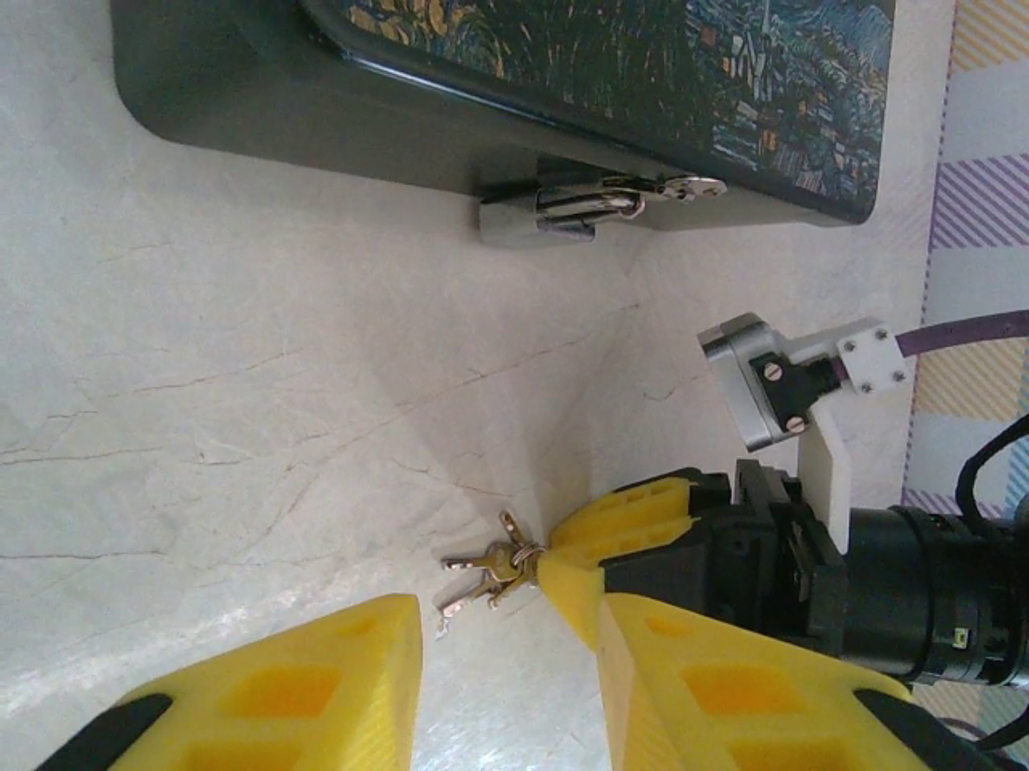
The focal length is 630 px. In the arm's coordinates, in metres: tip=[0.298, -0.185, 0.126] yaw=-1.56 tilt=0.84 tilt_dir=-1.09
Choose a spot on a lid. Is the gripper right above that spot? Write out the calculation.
Lid: at (759, 95)
Spot straight below the gripper: (224, 490)
Gap right in the image ≈ 0.114 m
Gap up in the image ≈ 0.105 m
Image right, in the arm's axes = (cos(yaw), sin(yaw)) = (cos(-1.56), sin(-1.56)) = (0.011, -1.000)
Image up, in the arm's axes = (-sin(yaw), cos(yaw)) = (1.000, 0.011)
Move = gap right × image right + gap up × image up = 0.114 × (0.011, -1.000) + 0.105 × (1.000, 0.011) = (0.106, -0.113) m
Target = tip + move = (0.298, -0.185) + (0.106, -0.113) = (0.404, -0.298) m
Length of the move = √(0.106² + (-0.113)²) = 0.155 m
Lined up (within 0.02 m)? 0.155 ≥ 0.02, so no
